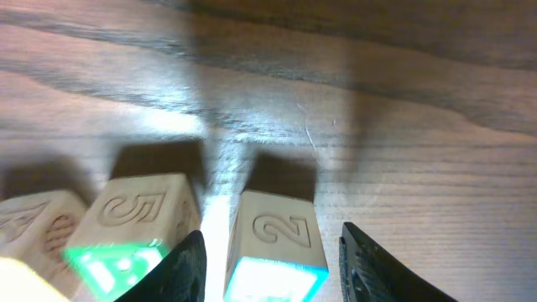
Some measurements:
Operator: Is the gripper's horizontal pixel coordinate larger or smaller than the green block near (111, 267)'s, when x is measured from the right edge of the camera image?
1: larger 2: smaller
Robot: 2
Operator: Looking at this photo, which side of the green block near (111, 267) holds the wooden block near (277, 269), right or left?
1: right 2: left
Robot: 1
